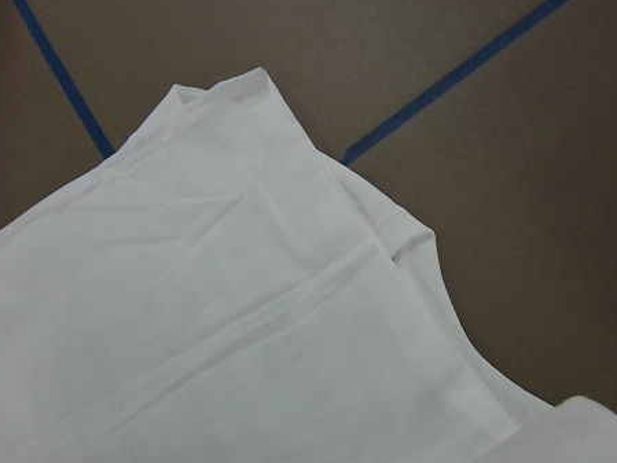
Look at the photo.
Measured from the camera, pixel <272, 260> is 415 mm away.
Measured from the camera, the closer of pixel <248, 226> and pixel <22, 59> is pixel <248, 226>.
Looking at pixel <352, 381> and pixel <357, 50>, the one further back is pixel <357, 50>.
The Euclidean distance from pixel <357, 50> to pixel <272, 260> measures 164 mm.
The straight-line distance between pixel <186, 280> and pixel <344, 26> is 214 mm.
Measured point to point, pixel <248, 226> and pixel <22, 59> are 268 mm apart.
The range from the camera to pixel <344, 26> is 463 mm.
The z-distance from the camera to pixel <186, 280> is 428 mm.
